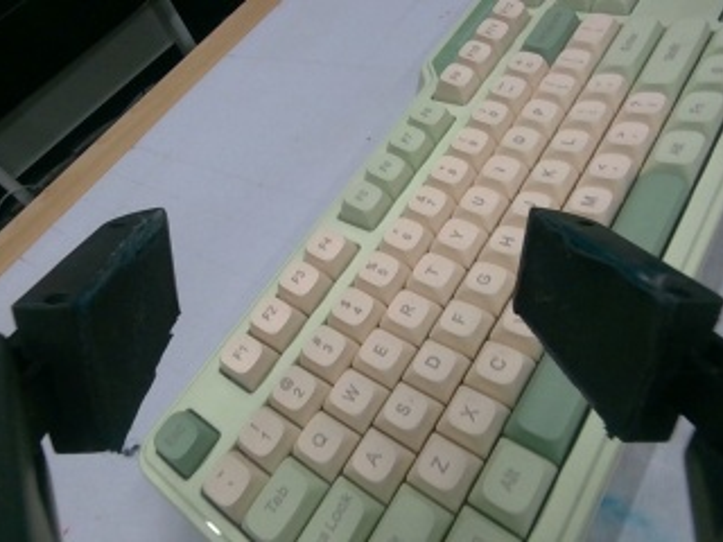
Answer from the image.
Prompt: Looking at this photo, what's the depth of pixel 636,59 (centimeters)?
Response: 22.9 cm

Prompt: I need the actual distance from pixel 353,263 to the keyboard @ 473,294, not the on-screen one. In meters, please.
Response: 0.052 m

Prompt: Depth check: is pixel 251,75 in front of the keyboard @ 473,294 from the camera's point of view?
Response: no

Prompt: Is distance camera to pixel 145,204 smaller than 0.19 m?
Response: no

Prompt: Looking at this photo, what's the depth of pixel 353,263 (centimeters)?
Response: 20.7 cm

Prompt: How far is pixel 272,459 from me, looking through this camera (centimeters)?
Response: 16.4 cm

